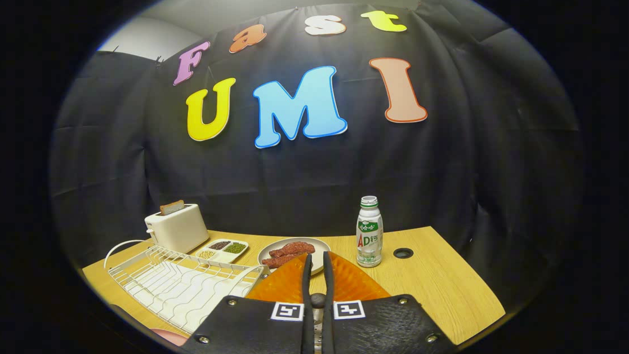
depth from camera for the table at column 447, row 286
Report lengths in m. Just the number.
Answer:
0.23
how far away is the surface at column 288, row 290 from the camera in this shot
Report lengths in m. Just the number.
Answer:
0.08
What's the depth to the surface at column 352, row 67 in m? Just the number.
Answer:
0.54
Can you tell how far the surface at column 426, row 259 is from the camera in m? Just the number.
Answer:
0.36
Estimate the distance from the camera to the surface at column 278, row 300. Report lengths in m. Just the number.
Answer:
0.07
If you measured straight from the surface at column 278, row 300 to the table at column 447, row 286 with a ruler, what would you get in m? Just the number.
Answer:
0.37
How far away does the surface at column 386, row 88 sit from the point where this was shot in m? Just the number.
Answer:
0.52
